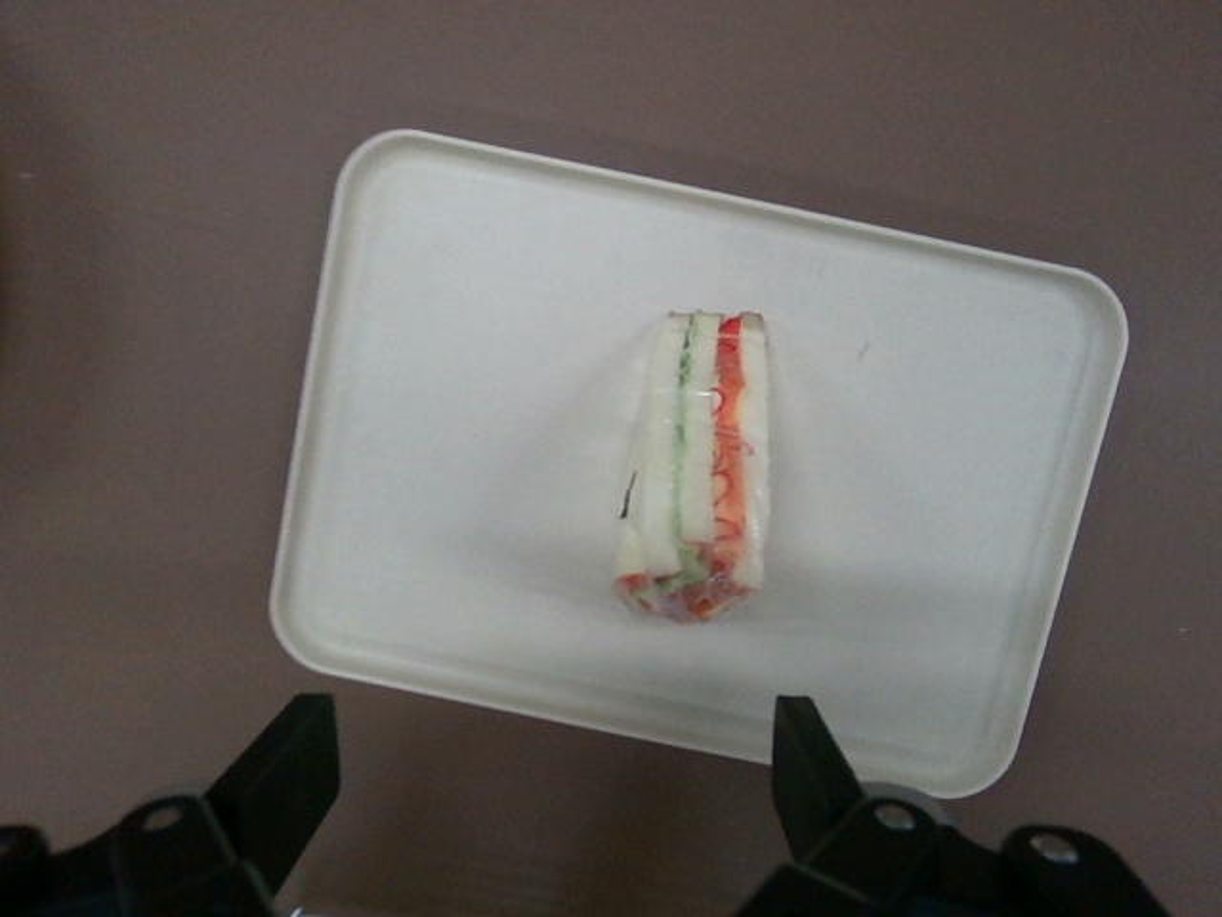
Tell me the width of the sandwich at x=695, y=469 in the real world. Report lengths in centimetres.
6 centimetres
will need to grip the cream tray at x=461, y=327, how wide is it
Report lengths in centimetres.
27 centimetres
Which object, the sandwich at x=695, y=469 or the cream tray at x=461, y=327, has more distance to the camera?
The cream tray
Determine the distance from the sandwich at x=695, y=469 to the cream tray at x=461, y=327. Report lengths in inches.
5 inches
